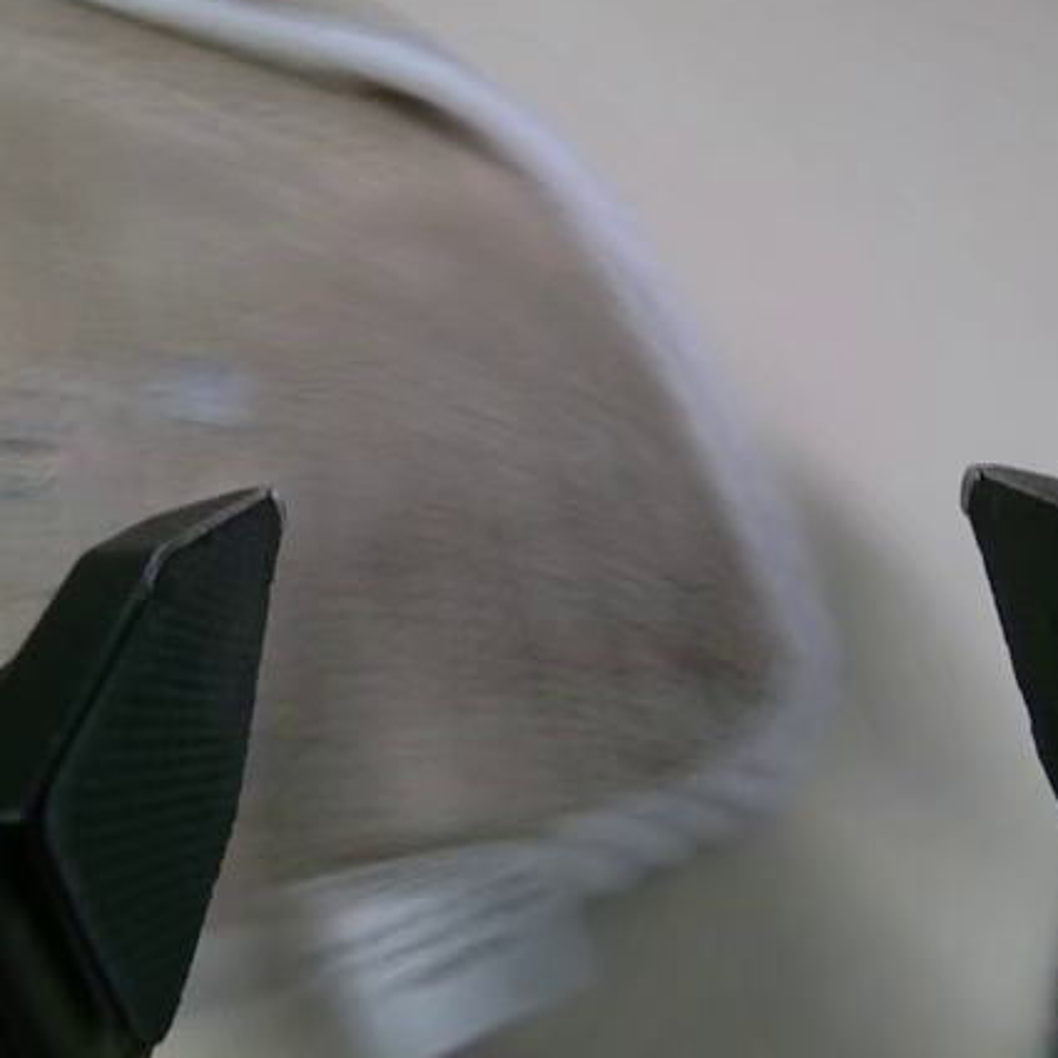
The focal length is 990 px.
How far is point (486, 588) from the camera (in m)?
0.137
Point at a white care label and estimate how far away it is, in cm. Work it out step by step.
Location: (456, 944)
Opposite edges: (335, 983), (578, 910)
Size in the image = √((578 - 335)² + (983 - 910)²) = 254 px
Real size ≈ 3.0 cm
Depth = focal length · real size / size in the image = 990 · 3.0 / 254 = 11.7 cm
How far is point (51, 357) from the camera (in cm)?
14.0
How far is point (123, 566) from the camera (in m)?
0.074
